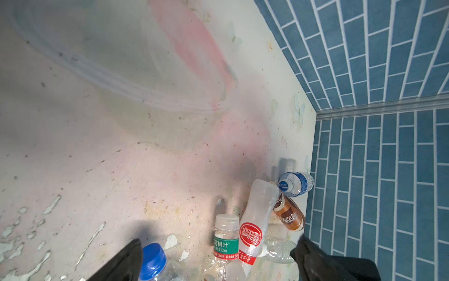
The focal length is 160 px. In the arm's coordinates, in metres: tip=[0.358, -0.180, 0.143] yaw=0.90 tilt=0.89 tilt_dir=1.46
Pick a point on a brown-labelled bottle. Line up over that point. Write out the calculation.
Brown-labelled bottle: pixel (289, 213)
Going straight down, the gripper lands at: (134, 197)
Gap right in the picture: about 0.345 m
Gap up in the picture: about -0.105 m
Picture right, in the arm's axes = (cos(yaw), sin(yaw)) = (cos(0.90), sin(0.90)) = (0.622, 0.783)
Picture up, in the arm's axes = (-sin(yaw), cos(yaw)) = (-0.783, 0.622)
Move = gap right * picture right + gap up * picture up = 0.345 * (0.622, 0.783) + (-0.105) * (-0.783, 0.622) = (0.297, 0.205) m
Goal = tip + move = (0.358, -0.180) + (0.297, 0.205) = (0.655, 0.025) m
Length of the move = sqrt(0.297^2 + 0.205^2) = 0.361 m
Already lined up (within 0.02 m)? 0.361 >= 0.02, so no
